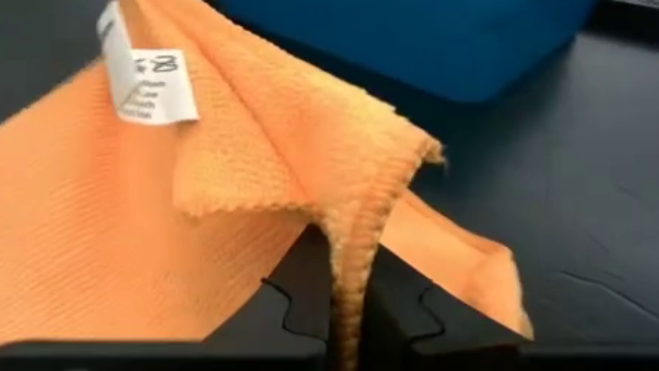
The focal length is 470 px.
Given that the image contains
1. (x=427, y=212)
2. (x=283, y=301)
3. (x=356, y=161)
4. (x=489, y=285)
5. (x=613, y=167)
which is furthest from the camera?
(x=613, y=167)

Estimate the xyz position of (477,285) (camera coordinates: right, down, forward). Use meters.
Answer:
(0.050, 0.034, 0.168)

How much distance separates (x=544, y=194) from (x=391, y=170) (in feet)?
0.498

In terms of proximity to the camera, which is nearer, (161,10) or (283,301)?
(283,301)

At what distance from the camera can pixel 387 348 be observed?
6.9cm

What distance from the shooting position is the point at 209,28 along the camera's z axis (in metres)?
0.122

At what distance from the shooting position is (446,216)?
0.200 metres

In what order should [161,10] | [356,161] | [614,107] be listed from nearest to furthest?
[356,161]
[161,10]
[614,107]

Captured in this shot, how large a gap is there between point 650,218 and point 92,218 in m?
0.219

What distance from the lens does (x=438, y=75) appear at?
0.263 metres

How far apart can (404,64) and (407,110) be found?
32 mm

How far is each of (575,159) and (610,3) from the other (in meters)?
0.208

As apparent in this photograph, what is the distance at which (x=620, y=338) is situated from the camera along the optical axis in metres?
0.163

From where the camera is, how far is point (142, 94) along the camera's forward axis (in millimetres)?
127

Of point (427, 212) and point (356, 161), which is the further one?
point (427, 212)

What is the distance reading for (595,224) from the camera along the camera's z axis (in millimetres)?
202

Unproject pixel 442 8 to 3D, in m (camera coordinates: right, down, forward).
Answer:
(0.056, -0.089, 0.237)

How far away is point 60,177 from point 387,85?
187 millimetres

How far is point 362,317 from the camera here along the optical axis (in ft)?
0.260

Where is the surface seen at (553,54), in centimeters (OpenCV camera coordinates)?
(14.9, -8.8, 32.5)

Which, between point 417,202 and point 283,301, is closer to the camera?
point 283,301

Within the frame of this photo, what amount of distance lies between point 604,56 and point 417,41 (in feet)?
0.496

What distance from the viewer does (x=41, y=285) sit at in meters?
0.140
